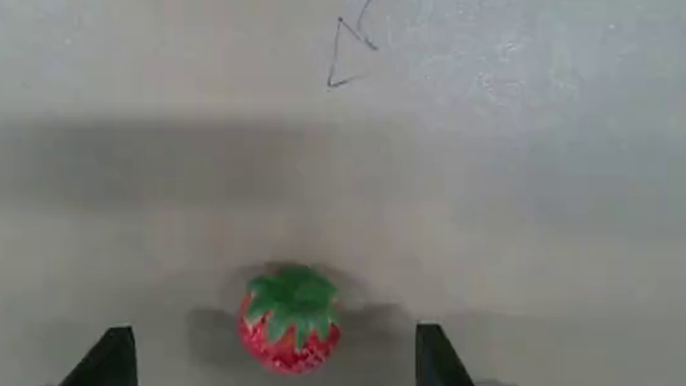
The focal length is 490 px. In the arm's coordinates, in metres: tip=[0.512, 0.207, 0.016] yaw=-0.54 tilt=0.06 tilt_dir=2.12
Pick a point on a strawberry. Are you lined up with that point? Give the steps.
Strawberry: pixel (288, 318)
Going straight down, the gripper lands at: (279, 329)
Error right in the image ≈ 0.004 m
Error up in the image ≈ 0.007 m
Image right, in the arm's axes = (cos(yaw), sin(yaw)) = (cos(-0.54), sin(-0.54)) = (0.858, -0.514)
Image up, in the arm's axes = (-sin(yaw), cos(yaw)) = (0.514, 0.858)
Move = error right × image right + error up × image up = 0.004 × (0.858, -0.514) + 0.007 × (0.514, 0.858) = (0.007, 0.004) m
New position = tip + move = (0.512, 0.207) + (0.007, 0.004) = (0.519, 0.211) m
Distance to move = √(0.007² + 0.004²) = 0.008 m
Lined up (within 0.02 m)? 0.008 < 0.02, so yes
